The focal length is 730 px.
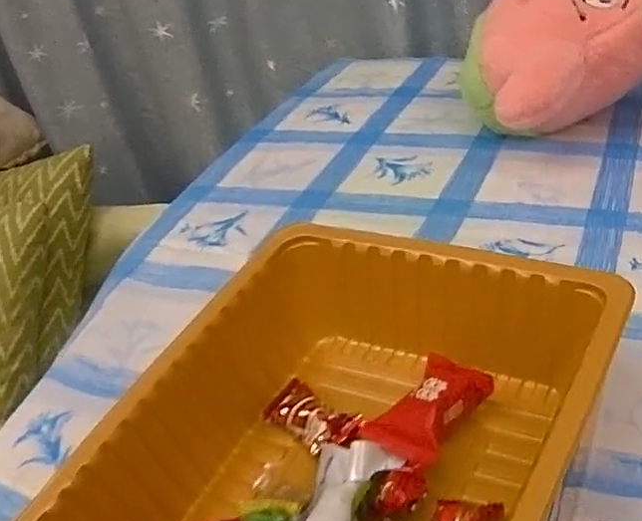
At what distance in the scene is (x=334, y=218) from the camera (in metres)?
0.578

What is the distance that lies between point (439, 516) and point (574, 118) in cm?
39.2

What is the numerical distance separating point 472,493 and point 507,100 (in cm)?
32.6

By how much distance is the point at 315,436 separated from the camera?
0.382m

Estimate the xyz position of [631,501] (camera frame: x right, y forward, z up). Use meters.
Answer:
(0.146, 0.318, -0.113)

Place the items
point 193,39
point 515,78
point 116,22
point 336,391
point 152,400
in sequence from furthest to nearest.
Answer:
point 116,22 > point 193,39 > point 515,78 > point 336,391 > point 152,400

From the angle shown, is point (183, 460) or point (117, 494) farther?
point (183, 460)

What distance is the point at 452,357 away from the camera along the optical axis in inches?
16.53

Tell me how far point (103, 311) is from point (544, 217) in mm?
332

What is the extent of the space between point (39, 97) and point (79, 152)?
0.688ft

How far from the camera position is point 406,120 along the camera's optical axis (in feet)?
2.331

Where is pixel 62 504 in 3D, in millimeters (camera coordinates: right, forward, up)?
(-123, 319, -109)

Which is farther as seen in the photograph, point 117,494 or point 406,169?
point 406,169

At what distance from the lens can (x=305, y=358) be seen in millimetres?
452

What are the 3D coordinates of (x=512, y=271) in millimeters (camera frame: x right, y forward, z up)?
(100, 381, -5)

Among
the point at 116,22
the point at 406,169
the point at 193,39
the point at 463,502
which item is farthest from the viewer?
the point at 116,22

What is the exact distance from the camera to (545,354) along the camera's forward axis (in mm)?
385

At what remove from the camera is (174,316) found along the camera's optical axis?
0.522m

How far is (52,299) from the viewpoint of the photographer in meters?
1.005

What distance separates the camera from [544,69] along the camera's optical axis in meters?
0.550

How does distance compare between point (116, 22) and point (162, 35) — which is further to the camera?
point (116, 22)

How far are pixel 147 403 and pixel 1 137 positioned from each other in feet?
3.140

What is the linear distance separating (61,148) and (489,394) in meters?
1.039
